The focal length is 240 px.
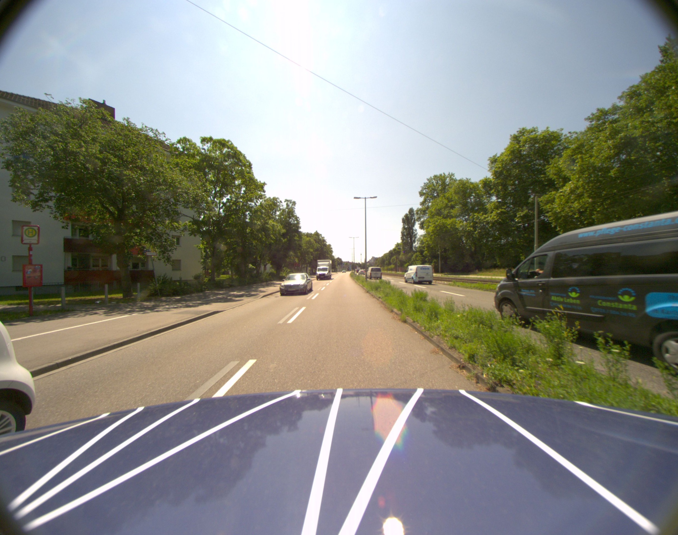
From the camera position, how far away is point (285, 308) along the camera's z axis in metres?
11.0

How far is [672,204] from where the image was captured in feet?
65.5

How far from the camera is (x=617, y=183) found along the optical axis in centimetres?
2496

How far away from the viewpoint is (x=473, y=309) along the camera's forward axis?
936 centimetres

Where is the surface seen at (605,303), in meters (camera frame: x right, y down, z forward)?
(4.50, 0.57, 4.04)

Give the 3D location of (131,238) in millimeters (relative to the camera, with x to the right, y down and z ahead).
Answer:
(-12612, -1899, 14350)

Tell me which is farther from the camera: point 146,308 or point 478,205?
point 478,205

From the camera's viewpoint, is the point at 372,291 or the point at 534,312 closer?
the point at 534,312

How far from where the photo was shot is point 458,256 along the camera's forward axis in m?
47.9

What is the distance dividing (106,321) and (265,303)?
6252 mm

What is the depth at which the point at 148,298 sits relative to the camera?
13.1 metres

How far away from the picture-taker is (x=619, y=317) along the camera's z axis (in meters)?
3.83

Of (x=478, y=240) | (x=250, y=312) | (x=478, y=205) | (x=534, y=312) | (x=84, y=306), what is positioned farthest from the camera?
(x=478, y=205)

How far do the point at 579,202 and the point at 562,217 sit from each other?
240 inches

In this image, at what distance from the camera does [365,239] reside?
23.8 m

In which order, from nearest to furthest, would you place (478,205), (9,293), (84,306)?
(84,306)
(9,293)
(478,205)

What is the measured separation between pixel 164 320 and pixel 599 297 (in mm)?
11071

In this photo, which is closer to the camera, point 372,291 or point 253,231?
point 372,291

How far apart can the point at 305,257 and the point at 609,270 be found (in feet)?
157

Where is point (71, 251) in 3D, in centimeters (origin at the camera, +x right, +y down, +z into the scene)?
(-2229, -157, 1973)

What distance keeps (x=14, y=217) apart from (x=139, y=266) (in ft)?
27.0

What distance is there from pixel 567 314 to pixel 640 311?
1.20 metres

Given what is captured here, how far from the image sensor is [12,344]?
2214 mm
